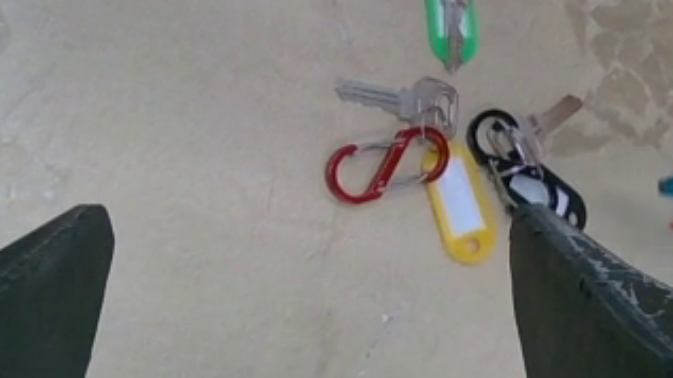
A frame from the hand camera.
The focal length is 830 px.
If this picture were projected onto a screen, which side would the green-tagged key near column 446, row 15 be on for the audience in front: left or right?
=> Right.
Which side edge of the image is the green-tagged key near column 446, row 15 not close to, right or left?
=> Left.
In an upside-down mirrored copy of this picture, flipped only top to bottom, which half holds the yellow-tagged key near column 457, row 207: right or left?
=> Right.
